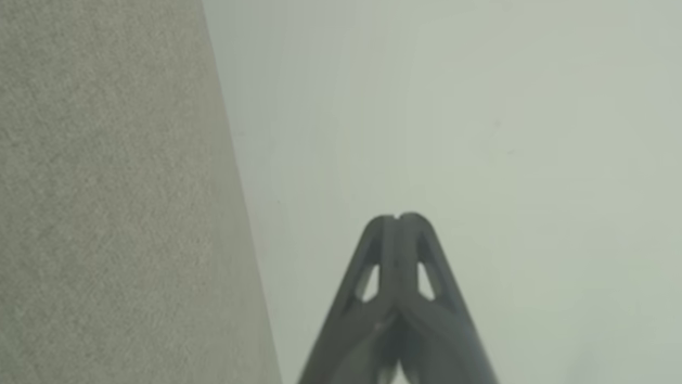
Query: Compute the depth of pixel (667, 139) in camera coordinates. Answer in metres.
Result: 0.616 metres
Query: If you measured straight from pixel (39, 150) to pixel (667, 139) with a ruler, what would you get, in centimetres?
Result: 66.4 centimetres
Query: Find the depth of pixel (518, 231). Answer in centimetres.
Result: 72.4 centimetres
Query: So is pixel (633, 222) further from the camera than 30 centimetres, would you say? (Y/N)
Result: Y
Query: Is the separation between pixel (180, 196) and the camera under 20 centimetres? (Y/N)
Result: N
